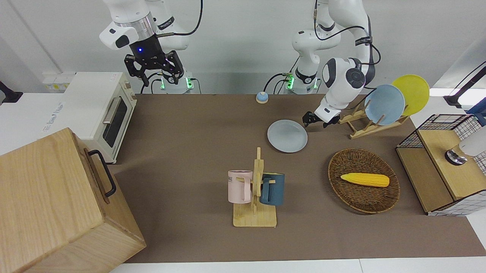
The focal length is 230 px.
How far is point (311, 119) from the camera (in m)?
1.006
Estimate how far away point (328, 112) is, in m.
0.866
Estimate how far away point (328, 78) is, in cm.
83.2
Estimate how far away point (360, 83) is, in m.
0.757
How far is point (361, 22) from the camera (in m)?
0.816
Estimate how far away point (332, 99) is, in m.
0.841
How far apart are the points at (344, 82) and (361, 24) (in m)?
0.241
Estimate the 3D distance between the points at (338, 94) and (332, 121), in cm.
24.6
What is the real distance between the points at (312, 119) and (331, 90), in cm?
19.3
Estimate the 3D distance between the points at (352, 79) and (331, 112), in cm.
14.9
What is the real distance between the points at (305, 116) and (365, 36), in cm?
36.1
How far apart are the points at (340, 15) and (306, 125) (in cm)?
44.6
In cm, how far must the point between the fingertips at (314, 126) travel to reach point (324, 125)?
4.5
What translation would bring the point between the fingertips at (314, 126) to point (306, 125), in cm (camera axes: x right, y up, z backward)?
-4.5, 0.1, 2.4
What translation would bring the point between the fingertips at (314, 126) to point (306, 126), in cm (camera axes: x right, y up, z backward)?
-4.5, -0.1, 2.4
